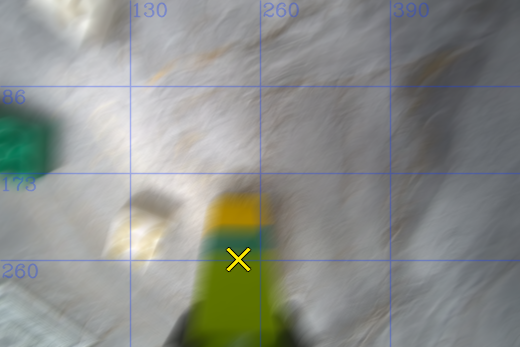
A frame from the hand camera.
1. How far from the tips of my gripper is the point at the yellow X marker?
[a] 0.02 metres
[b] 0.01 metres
a
